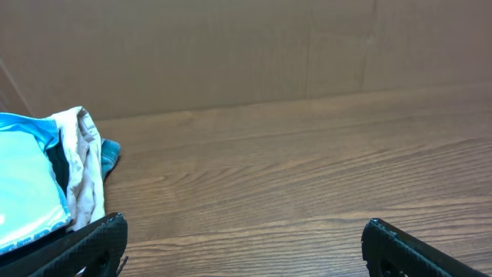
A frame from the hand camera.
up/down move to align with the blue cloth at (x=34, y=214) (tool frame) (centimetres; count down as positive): 8.3
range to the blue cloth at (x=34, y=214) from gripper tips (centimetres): 22.5
